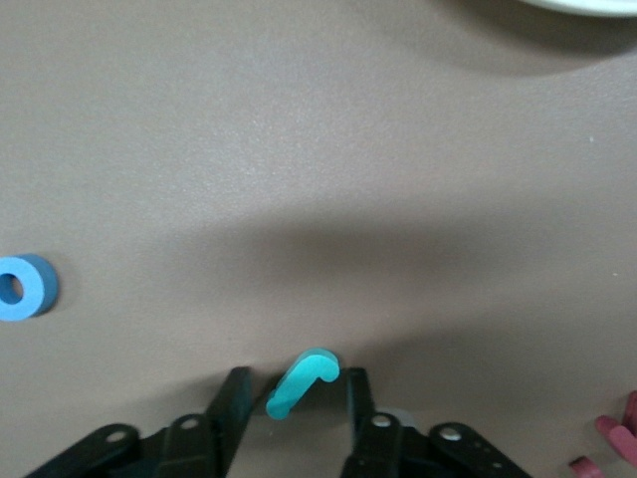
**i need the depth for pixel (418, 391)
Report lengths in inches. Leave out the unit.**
6.1

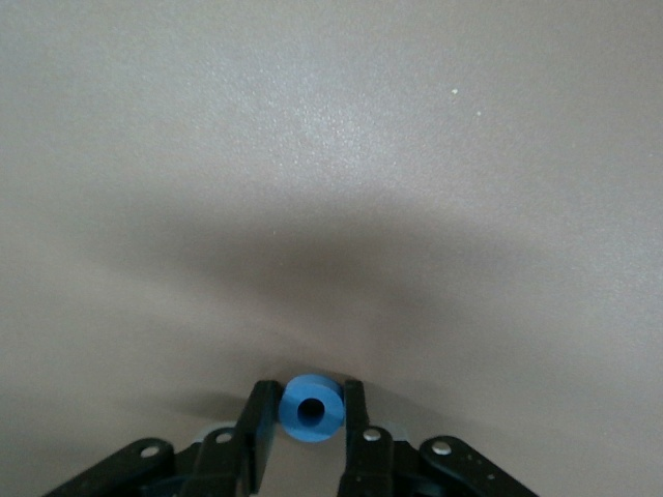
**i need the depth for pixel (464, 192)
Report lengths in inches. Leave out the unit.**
5.6

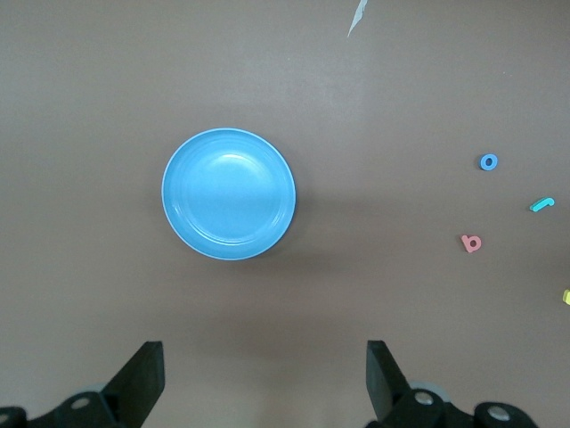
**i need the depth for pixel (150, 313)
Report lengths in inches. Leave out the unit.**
22.8

